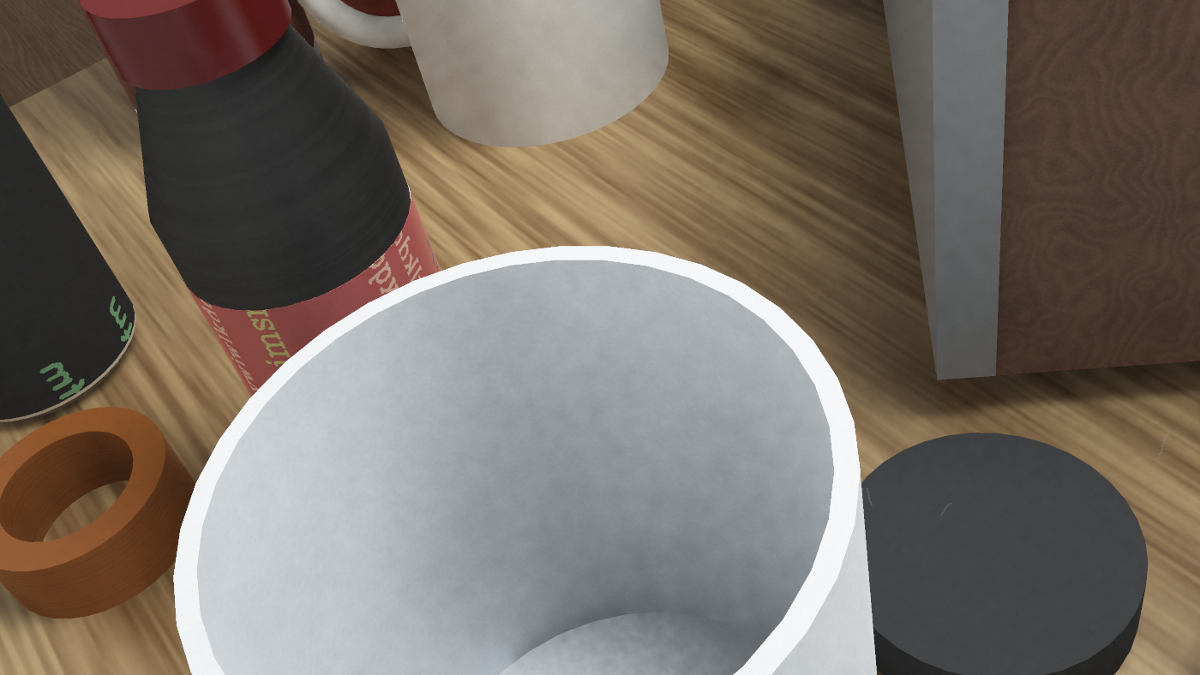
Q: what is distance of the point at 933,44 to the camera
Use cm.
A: From the viewpoint of this photo, the point at 933,44 is 21.0 cm away.
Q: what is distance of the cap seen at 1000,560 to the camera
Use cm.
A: From the viewpoint of this photo, the cap seen at 1000,560 is 23.3 cm away.
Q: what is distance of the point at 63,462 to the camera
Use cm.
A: From the viewpoint of this photo, the point at 63,462 is 30.5 cm away.
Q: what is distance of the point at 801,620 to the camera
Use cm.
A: From the viewpoint of this photo, the point at 801,620 is 13.6 cm away.
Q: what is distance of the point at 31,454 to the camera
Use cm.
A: From the viewpoint of this photo, the point at 31,454 is 29.9 cm away.
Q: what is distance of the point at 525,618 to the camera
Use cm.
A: From the viewpoint of this photo, the point at 525,618 is 24.5 cm away.
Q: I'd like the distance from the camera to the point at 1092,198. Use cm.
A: The estimated depth of the point at 1092,198 from the camera is 23.3 cm.
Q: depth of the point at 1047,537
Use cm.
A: From the lens, the point at 1047,537 is about 23.5 cm away.
